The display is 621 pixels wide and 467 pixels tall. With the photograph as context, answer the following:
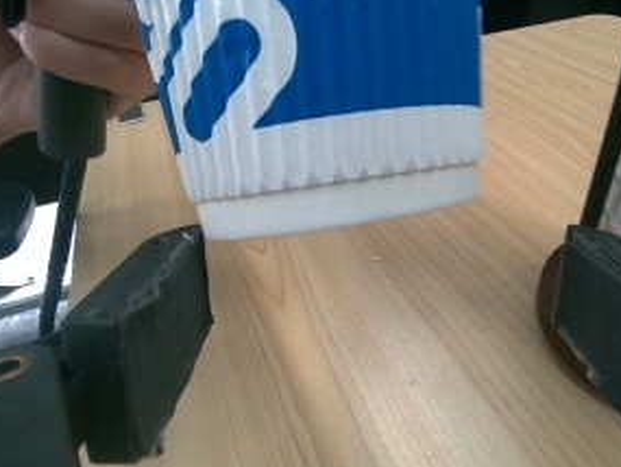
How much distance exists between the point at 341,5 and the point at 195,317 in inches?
2.37

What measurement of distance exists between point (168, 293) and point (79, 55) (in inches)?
5.03

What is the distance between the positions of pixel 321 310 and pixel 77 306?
16.1 centimetres

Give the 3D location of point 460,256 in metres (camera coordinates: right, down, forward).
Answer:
(0.078, 0.012, 0.240)

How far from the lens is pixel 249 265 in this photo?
0.255 metres

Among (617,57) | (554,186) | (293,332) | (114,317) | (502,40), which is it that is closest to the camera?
(114,317)

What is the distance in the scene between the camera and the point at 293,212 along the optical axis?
86mm

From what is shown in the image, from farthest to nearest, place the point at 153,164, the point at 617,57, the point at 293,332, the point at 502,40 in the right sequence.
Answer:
the point at 502,40
the point at 617,57
the point at 153,164
the point at 293,332

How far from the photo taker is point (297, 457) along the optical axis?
16.9 centimetres

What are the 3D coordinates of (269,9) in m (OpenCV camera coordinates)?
(-0.007, -0.036, 0.077)

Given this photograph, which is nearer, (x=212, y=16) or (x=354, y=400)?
(x=212, y=16)

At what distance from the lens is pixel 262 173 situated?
8.4 centimetres

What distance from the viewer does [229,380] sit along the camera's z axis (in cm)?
19.9

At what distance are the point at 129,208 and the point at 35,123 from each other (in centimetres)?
11.1

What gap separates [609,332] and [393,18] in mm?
64

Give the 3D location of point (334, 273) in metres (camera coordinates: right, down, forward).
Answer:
(0.013, 0.020, 0.242)

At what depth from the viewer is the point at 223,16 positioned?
7.8 centimetres

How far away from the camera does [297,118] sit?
0.081m

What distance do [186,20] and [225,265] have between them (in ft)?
0.615

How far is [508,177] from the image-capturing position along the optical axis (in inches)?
11.41

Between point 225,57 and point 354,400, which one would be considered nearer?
point 225,57

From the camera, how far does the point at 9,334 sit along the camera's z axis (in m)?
1.002

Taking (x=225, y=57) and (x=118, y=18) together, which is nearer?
(x=225, y=57)
